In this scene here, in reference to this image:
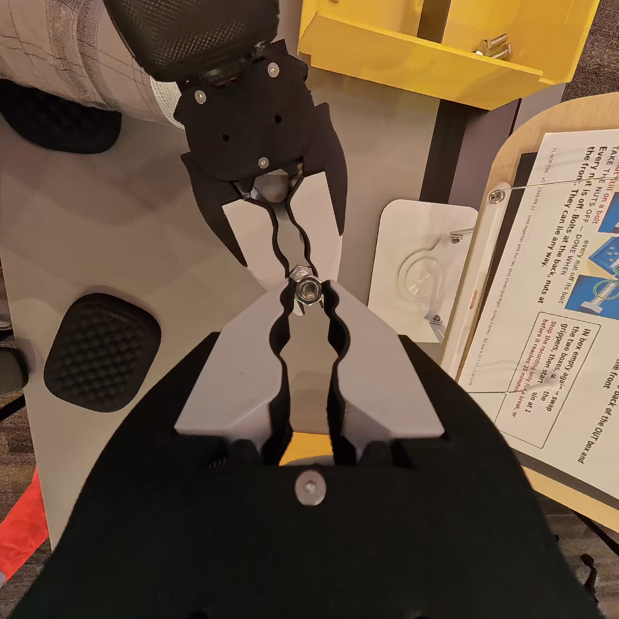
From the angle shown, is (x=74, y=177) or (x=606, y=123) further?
(x=74, y=177)

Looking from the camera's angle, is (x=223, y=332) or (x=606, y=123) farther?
(x=606, y=123)

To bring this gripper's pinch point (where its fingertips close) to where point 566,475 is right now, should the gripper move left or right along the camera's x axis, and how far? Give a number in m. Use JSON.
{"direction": "right", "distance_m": 0.236}

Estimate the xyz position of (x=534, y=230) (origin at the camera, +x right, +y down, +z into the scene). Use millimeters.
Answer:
(197, -69, 228)

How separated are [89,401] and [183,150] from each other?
39.6 cm

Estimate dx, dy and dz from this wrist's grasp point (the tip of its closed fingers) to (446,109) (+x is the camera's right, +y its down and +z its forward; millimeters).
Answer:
(194, -267, 215)

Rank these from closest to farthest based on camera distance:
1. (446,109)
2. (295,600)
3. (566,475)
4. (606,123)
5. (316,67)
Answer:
(295,600)
(606,123)
(566,475)
(316,67)
(446,109)

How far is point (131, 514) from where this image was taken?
49 mm

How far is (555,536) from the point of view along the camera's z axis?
1852 mm

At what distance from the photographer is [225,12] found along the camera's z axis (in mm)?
67

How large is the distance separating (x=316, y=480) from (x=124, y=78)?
11.68 inches

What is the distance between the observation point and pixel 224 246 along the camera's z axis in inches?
15.06

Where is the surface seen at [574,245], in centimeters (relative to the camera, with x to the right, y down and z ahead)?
(22.0, -5.3, 21.5)

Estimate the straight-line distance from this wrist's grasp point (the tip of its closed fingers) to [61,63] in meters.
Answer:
0.29

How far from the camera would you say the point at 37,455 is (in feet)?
1.42

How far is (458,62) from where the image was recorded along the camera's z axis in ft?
0.91

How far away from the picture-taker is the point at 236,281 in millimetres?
398

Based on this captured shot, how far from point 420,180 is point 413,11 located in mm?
197

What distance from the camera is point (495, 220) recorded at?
230 millimetres

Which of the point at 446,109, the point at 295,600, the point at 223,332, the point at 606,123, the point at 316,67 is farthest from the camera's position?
the point at 446,109

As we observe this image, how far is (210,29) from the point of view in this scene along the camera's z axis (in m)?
0.07

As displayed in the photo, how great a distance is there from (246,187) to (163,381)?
0.13 metres

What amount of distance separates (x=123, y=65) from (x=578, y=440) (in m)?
0.48

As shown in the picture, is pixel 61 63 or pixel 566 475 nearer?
pixel 61 63

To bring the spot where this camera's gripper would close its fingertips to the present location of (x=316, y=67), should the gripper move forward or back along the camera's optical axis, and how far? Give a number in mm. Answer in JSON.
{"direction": "forward", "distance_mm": 184}

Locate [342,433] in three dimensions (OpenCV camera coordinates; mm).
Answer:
(10, 37, 78)

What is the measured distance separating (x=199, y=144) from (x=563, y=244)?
0.29 metres
